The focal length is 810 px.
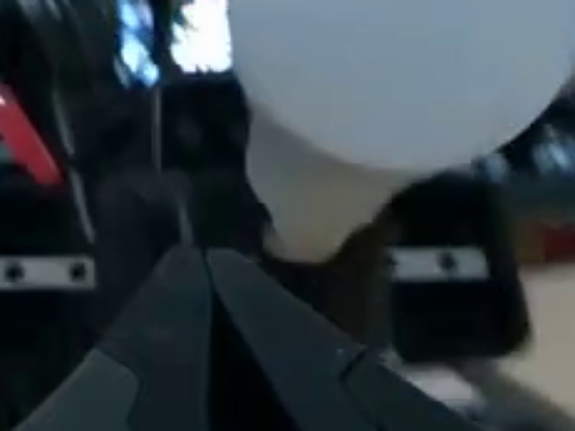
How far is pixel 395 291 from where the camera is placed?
0.289m

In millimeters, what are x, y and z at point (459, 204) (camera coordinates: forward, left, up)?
(300, -58, 5)

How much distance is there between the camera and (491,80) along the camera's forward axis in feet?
0.447

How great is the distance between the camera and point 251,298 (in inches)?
3.57

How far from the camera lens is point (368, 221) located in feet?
0.643

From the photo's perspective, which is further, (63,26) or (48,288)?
(63,26)

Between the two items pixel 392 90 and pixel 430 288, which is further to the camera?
pixel 430 288

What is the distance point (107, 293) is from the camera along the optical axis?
25.2 centimetres

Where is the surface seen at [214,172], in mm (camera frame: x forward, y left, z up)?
(299, 28, 16)

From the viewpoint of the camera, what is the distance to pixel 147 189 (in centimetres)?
25.2

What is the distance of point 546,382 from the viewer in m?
0.861

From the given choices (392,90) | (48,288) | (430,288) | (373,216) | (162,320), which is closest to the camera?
(162,320)

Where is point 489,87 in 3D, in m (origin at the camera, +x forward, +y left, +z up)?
(0.137, -0.032, 0.021)

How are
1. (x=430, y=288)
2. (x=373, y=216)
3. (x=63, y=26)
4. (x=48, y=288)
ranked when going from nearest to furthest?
1. (x=373, y=216)
2. (x=48, y=288)
3. (x=430, y=288)
4. (x=63, y=26)

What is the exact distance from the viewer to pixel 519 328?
301 millimetres

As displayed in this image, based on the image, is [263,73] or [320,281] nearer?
[263,73]

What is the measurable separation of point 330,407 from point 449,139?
8.1 cm

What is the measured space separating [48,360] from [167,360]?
0.191 metres

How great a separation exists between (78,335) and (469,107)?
0.161 meters

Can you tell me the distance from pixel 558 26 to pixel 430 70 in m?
0.020

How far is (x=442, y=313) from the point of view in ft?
0.976
